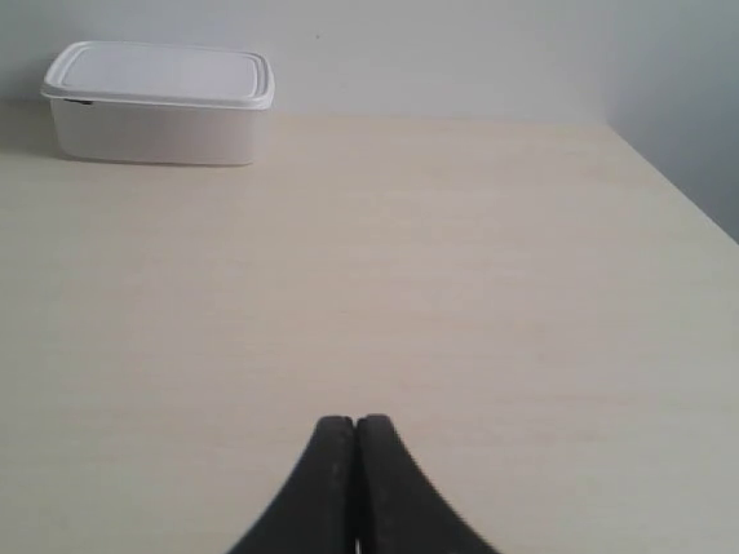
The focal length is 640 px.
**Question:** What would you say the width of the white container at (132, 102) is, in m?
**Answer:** About 0.172 meters

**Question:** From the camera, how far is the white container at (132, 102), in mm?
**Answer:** About 514 millimeters

